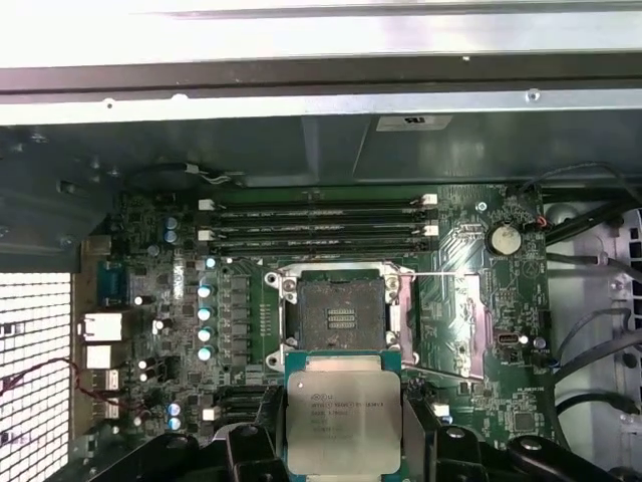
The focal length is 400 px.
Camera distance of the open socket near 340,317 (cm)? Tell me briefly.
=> Looking through the camera, the open socket near 340,317 is about 27.1 centimetres away.
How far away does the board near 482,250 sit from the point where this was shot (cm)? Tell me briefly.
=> The estimated depth of the board near 482,250 from the camera is 27.5 centimetres.
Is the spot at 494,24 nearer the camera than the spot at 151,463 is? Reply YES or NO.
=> NO
